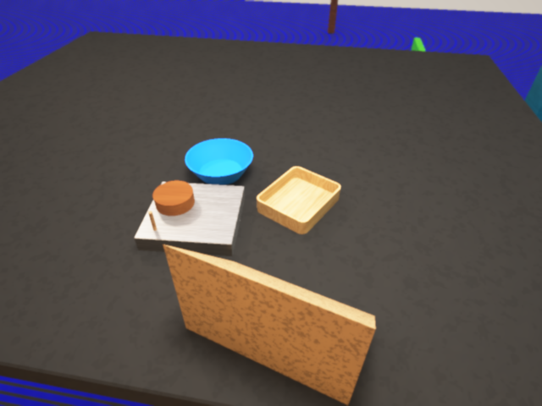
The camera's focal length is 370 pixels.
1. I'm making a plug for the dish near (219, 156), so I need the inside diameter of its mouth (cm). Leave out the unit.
8.6
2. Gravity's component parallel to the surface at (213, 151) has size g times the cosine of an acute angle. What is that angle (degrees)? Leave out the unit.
32
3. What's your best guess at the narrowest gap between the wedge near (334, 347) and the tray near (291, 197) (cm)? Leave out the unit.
6.7
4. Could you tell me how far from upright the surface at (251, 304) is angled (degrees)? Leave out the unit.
0
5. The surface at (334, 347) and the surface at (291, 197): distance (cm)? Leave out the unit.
24.4
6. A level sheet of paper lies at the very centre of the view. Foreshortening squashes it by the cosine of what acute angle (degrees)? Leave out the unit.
49
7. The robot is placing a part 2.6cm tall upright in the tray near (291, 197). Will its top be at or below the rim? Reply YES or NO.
NO
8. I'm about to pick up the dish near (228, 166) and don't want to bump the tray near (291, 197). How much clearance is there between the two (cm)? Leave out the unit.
4.2
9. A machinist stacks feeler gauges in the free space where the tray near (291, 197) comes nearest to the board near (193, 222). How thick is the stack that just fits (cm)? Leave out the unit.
1.8
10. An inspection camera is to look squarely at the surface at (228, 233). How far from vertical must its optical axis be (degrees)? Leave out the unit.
1
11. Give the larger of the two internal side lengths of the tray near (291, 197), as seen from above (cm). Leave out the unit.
8.2
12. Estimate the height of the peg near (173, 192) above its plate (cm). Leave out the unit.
1.6
